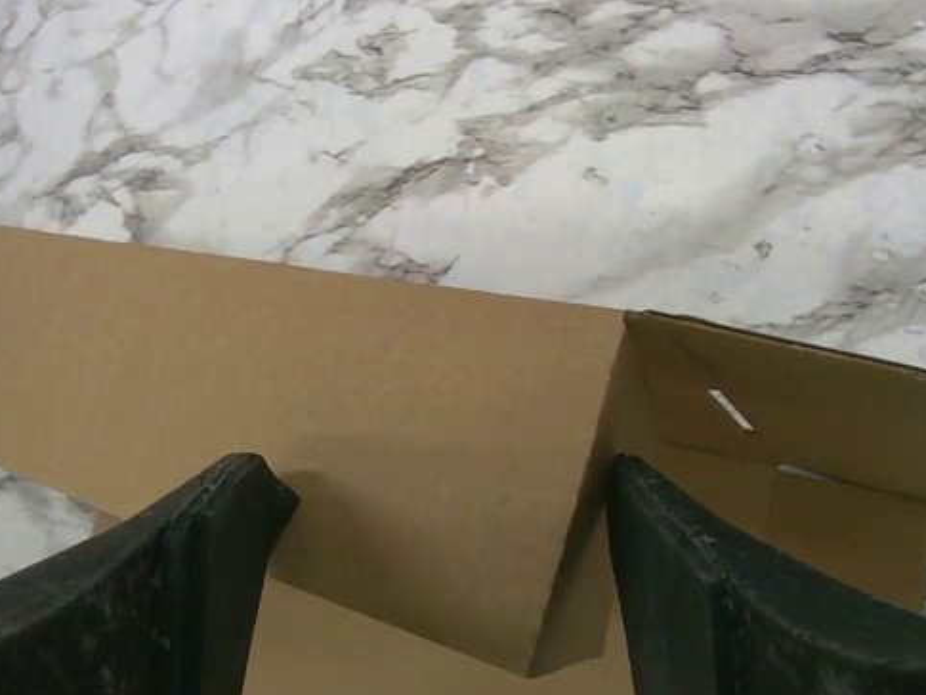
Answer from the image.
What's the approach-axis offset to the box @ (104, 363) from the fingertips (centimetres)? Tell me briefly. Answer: Estimated 4.1 cm.
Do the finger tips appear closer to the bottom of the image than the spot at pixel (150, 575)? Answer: No.
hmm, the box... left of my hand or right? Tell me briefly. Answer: The box? left.
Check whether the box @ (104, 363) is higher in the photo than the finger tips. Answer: Yes.
